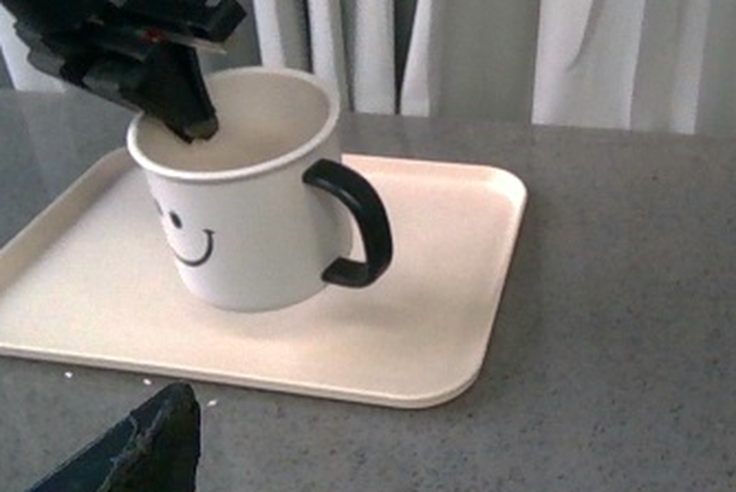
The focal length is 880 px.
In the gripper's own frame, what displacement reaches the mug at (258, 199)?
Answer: left by 116 millimeters / down by 126 millimeters / forward by 278 millimeters
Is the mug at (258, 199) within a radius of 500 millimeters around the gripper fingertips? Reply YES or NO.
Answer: YES
